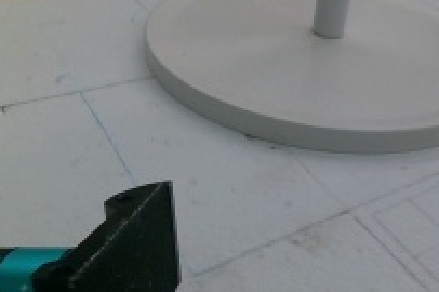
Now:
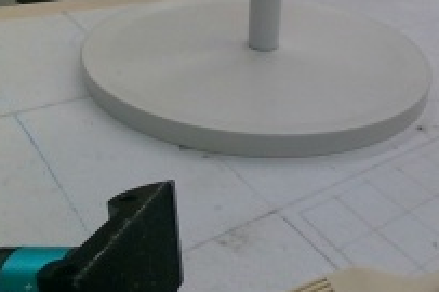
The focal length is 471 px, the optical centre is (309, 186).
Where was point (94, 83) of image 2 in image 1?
[158, 63]
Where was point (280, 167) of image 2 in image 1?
[349, 164]
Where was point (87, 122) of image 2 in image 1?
[152, 104]
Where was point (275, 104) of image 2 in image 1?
[345, 97]
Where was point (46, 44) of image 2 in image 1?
[108, 20]
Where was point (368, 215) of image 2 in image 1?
out of view
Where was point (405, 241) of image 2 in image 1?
out of view
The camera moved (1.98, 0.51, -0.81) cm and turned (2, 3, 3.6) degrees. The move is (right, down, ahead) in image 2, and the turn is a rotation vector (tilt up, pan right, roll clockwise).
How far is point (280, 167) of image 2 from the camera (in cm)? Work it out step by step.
In image 1: (349, 164)
Lens distortion: small
Corrected for the turn = (349, 164) rotated by (-2, -3, -3.6) degrees = (323, 179)
Disparity in x = 323 - 280 = 43 px
Pixels from centre = 323 - 309 = 14 px
Depth = (focal length * move right - pixels from centre * move ahead) / disparity = (471 * 1.98 - 14 * (-0.81)) / 43 = (932.58 - (-11.34)) / 43 = 943.92 / 43 = 22.0 cm
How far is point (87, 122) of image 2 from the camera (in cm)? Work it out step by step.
In image 1: (152, 104)
Lens distortion: small
Corrected for the turn = (152, 104) rotated by (-2, -3, -3.6) degrees = (121, 130)
Disparity in x = 121 - 87 = 34 px
Pixels from centre = 121 - 309 = -188 px
Depth = (focal length * move right - pixels from centre * move ahead) / disparity = (471 * 1.98 - (-188) * (-0.81)) / 34 = (932.58 - 152.28) / 34 = 780.3 / 34 = 22.9 cm
